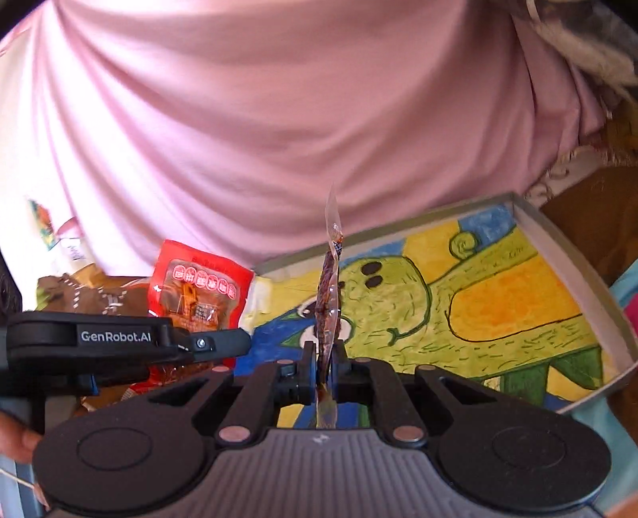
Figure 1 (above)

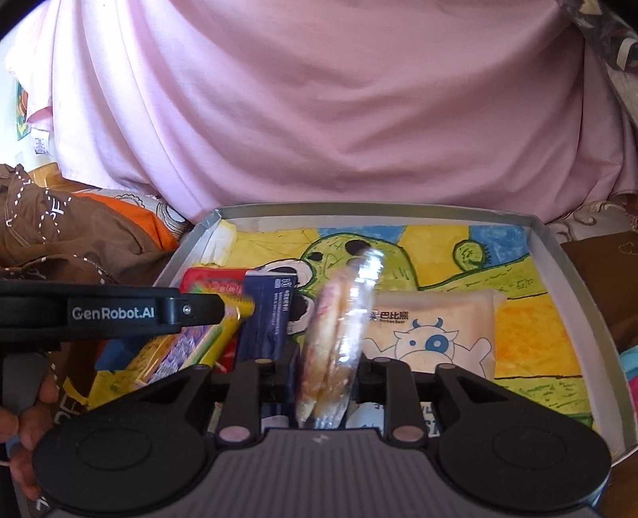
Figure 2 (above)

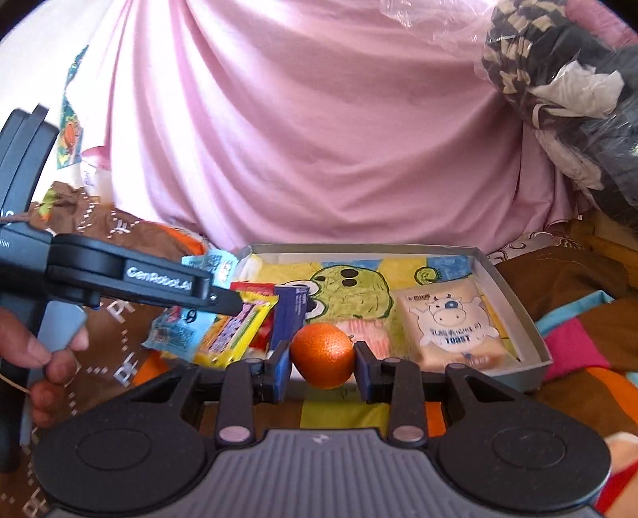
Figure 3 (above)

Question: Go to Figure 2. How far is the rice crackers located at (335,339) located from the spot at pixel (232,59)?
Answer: About 32.6 centimetres apart.

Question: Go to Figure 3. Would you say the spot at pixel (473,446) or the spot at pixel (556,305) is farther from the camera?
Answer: The more distant is the spot at pixel (556,305).

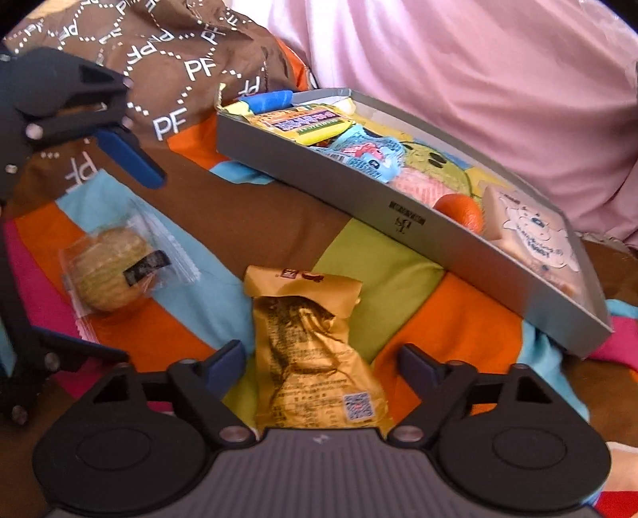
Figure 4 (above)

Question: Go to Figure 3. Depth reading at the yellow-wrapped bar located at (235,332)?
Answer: Around 26.9 centimetres.

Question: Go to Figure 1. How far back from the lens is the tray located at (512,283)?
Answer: It's 22.9 centimetres away.

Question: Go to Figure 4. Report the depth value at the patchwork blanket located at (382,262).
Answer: It's about 17.5 centimetres away.

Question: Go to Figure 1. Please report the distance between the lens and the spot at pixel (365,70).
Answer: The camera is 30.2 centimetres from the spot at pixel (365,70).

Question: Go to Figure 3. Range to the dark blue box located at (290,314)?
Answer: The camera is 32.2 centimetres from the dark blue box located at (290,314).

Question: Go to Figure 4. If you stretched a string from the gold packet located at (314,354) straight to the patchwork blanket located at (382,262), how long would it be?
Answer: Roughly 7.2 centimetres.

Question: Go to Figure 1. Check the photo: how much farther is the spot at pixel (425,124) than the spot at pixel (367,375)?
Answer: It's 21.2 centimetres deeper.

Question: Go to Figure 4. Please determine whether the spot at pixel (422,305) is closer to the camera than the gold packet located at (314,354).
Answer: no

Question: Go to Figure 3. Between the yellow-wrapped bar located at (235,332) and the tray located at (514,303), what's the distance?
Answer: Straight line: 29.2 centimetres.

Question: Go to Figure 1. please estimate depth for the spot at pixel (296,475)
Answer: Looks like 4.2 centimetres.

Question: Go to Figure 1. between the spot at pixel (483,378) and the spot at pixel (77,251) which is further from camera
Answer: the spot at pixel (77,251)

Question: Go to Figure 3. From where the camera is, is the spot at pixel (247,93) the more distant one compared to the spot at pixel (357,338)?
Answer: yes

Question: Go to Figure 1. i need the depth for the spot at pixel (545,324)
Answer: Approximately 18.1 centimetres.

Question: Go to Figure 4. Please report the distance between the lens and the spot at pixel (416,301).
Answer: Estimated at 16.5 centimetres.

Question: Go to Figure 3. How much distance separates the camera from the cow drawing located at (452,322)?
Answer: Looks like 24.7 centimetres.

